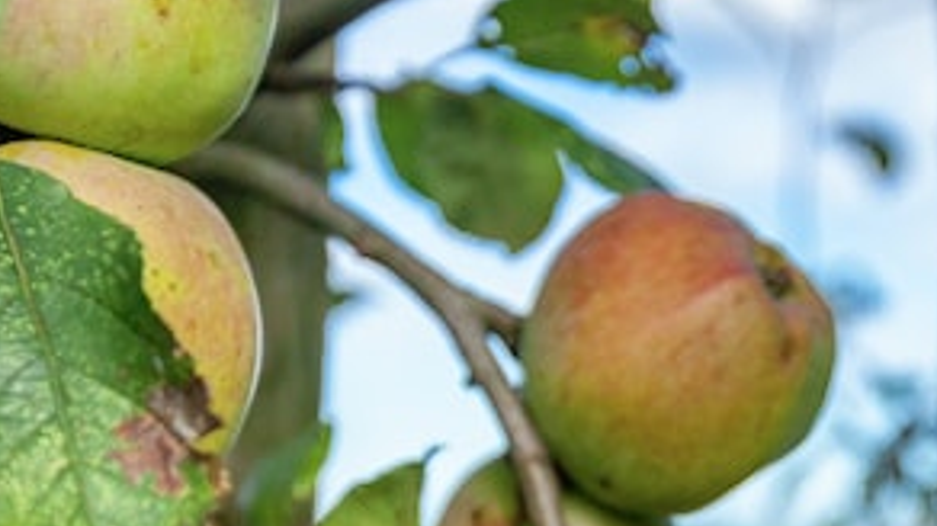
The camera is separated from the green leaf seen at (x=36, y=383) by 59.7 centimetres.
The camera is separated from point (x=588, y=357) by 73.6 centimetres.
The camera is separated from point (x=33, y=30) by 61.9 centimetres.
